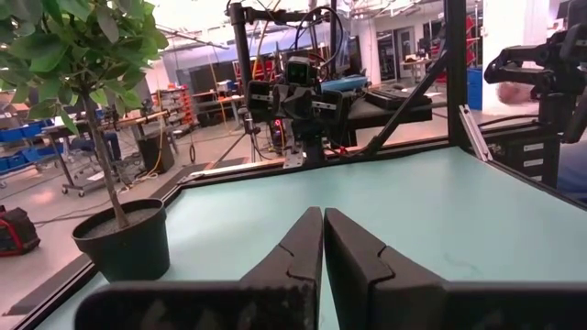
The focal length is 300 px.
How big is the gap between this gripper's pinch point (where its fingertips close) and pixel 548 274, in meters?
0.335

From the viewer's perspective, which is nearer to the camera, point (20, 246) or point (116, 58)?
point (116, 58)

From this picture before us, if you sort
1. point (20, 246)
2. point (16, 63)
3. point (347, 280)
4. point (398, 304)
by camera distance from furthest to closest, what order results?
point (20, 246) > point (16, 63) > point (347, 280) > point (398, 304)

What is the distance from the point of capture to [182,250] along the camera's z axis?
481mm

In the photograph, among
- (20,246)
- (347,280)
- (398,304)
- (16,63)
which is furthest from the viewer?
(20,246)

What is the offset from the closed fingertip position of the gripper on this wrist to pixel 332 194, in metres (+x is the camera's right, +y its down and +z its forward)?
(0.061, 0.033, 0.475)

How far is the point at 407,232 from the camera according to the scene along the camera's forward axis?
42.3 cm

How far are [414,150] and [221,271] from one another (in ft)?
1.767

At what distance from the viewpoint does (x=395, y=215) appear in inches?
18.55

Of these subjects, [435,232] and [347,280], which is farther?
[435,232]

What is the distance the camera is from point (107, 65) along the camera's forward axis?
1.165ft

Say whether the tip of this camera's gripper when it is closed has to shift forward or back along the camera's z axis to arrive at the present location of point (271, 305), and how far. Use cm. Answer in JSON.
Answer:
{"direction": "back", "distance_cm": 7.4}

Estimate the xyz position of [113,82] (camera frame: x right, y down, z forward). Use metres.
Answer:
(-0.236, -0.111, 0.380)

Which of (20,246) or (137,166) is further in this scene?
(137,166)

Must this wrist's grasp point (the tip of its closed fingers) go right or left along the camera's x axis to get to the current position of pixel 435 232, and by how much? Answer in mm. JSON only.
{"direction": "right", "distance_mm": 184}

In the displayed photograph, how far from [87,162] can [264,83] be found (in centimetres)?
420.9

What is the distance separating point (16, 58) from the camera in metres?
0.307

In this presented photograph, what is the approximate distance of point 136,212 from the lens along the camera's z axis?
46.5cm

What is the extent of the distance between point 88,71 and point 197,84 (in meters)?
4.363

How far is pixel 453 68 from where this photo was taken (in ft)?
2.200

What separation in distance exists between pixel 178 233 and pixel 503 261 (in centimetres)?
49.8

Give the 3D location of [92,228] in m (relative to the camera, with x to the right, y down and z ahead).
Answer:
(-0.303, 0.090, 0.437)

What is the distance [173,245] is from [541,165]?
91.0 centimetres

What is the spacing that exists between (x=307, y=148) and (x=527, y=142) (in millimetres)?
556

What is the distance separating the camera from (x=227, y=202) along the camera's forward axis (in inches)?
25.54

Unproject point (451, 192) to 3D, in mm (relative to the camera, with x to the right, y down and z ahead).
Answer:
(268, 43, 508)

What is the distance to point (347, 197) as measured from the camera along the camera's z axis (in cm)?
56.3
